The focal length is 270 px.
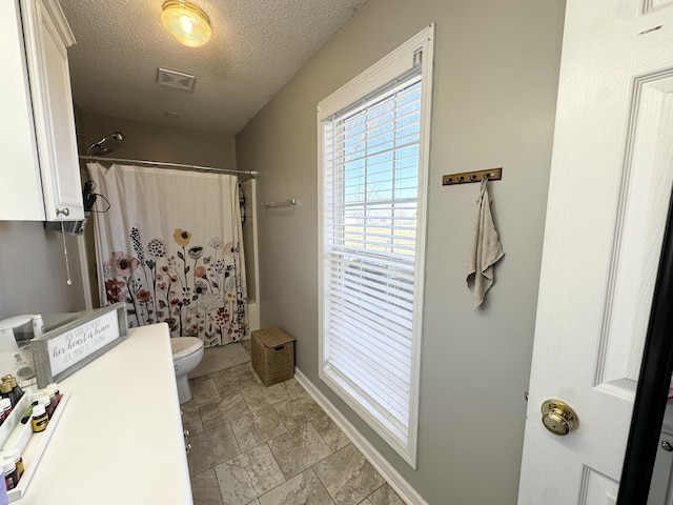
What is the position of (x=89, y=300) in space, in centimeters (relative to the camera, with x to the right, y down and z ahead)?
(-207, 40, 225)

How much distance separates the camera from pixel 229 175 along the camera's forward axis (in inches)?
114

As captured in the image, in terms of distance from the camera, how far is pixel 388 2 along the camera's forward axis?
4.03 feet

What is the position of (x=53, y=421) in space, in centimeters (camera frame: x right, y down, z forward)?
(-81, 48, 77)

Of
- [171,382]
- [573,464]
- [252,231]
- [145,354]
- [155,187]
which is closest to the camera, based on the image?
[573,464]

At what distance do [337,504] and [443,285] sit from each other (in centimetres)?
119

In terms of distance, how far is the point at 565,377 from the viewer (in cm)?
61

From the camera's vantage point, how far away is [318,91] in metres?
1.76

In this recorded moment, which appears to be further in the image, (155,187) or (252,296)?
(252,296)

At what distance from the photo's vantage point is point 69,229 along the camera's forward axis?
146 centimetres

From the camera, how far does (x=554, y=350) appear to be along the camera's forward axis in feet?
2.04

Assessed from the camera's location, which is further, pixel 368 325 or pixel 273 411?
pixel 273 411

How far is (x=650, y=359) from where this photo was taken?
490mm

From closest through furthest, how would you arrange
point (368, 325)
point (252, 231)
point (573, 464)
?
point (573, 464), point (368, 325), point (252, 231)

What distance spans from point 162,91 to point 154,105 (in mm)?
377

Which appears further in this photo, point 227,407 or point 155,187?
point 155,187

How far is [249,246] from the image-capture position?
10.5ft

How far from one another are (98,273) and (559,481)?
319cm

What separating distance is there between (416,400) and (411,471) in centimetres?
39

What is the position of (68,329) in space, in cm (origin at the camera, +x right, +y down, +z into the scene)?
(-102, 29, 102)

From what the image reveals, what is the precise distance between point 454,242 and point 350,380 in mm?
1158

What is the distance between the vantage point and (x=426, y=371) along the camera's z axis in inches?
46.9

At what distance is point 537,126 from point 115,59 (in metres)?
2.47
